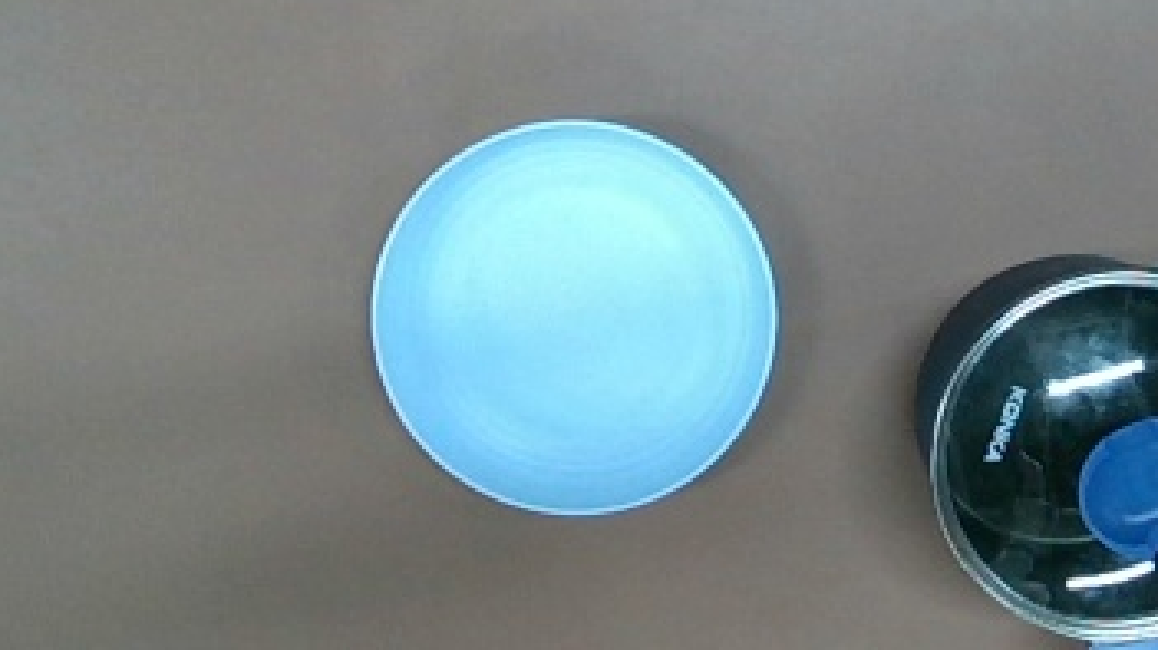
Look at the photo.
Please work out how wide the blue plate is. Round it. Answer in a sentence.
It's about 0.20 meters across.
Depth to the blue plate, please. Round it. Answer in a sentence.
It's roughly 0.65 meters from the lens.
